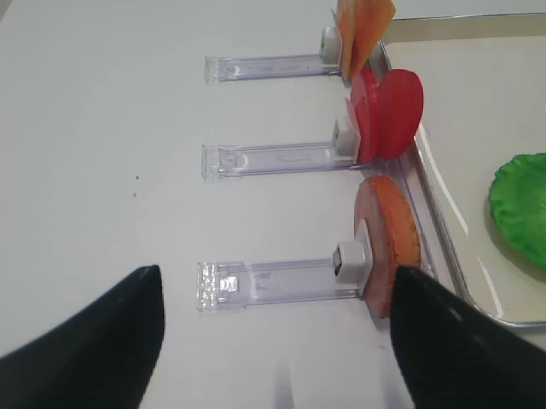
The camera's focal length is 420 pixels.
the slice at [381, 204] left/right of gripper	Right.
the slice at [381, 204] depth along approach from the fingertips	13.5 centimetres.
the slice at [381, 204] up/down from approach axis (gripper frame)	3.6 centimetres down.
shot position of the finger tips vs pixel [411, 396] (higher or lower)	Higher.
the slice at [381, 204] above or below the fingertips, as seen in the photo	Above.
